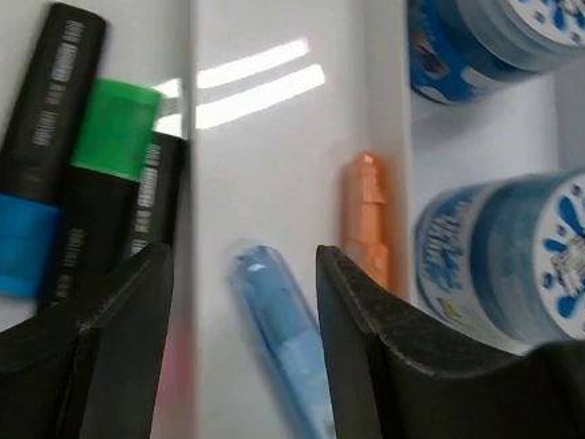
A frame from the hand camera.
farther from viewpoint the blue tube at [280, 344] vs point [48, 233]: The blue tube at [280, 344].
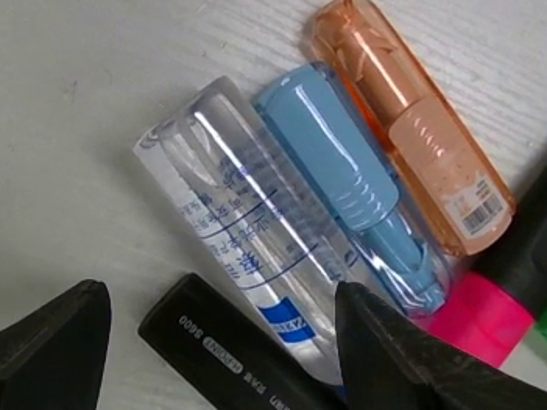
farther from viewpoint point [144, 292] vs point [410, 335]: Point [144, 292].
